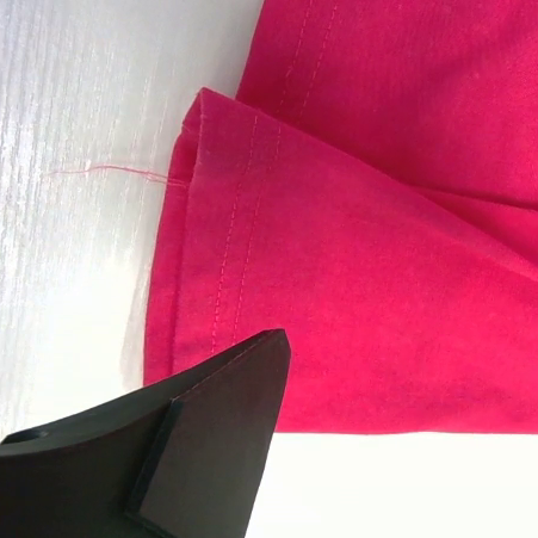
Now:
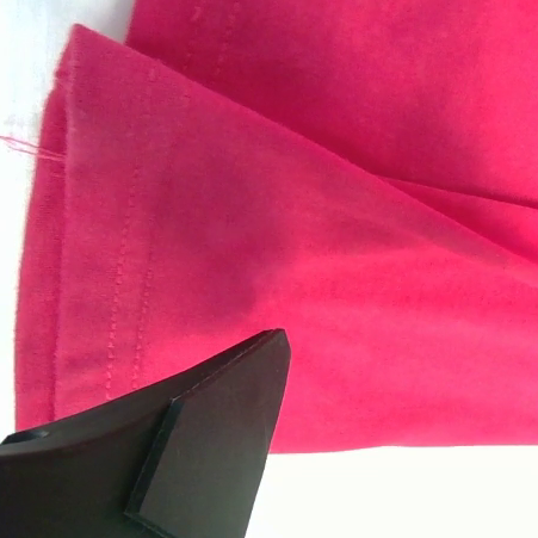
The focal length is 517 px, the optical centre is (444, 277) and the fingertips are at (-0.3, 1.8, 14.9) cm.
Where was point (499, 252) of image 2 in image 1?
[516, 255]
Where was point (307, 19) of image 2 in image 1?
[369, 71]
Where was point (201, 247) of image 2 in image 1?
[283, 252]
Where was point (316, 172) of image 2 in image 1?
[370, 188]
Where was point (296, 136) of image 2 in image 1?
[356, 161]
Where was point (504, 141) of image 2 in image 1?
[526, 157]
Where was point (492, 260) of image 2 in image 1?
[513, 263]
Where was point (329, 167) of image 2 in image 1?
[381, 185]
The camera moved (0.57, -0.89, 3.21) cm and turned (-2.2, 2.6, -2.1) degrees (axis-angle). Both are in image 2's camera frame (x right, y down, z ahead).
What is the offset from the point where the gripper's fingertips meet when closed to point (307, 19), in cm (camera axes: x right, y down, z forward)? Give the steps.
In image 1: (369, 71)
Lens distortion: small
Corrected for the turn = (369, 71) rotated by (2.2, -2.6, 2.1) degrees = (352, 43)
Shift in x = 352 - 307 = 45 px
Pixels from centre = 352 - 444 = -92 px
Depth = (focal length × move right - pixels from centre × move ahead) / shift = (517 × 0.57 - (-92) × 3.21) / 45 = (294.69 - (-295.32)) / 45 = 590.01 / 45 = 13.1 cm
Right of the camera = (x - centre x) × depth / focal length = (307 - 444) × 13.1 / 517 = -3.5 cm
Down from the camera = (y - centre y) × depth / focal length = (19 - 277) × 13.1 / 517 = -6.5 cm
From the fingertips = (right, down, depth) - fingertips = (-3.5, -6.5, 13.1) - (-0.3, 1.8, 14.9) = (-3.2, -8.3, -1.8) cm
Between the fingers? no
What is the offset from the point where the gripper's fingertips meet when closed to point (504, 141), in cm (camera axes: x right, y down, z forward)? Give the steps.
In image 1: (526, 157)
Lens distortion: small
Corrected for the turn = (526, 157) rotated by (2.2, -2.6, 2.1) degrees = (507, 139)
Shift in x = 507 - 504 = 3 px, too small to triangulate
Estimated depth ≈ 17.2 cm
Right of the camera = (x - centre x) × depth / focal length = (504 - 444) × 17.2 / 517 = 2.0 cm
Down from the camera = (y - centre y) × depth / focal length = (141 - 277) × 17.2 / 517 = -4.5 cm
From the fingertips = (right, down, depth) - fingertips = (2.0, -4.5, 17.2) - (-0.3, 1.8, 14.9) = (2.3, -6.3, 2.3) cm
Between the fingers? no
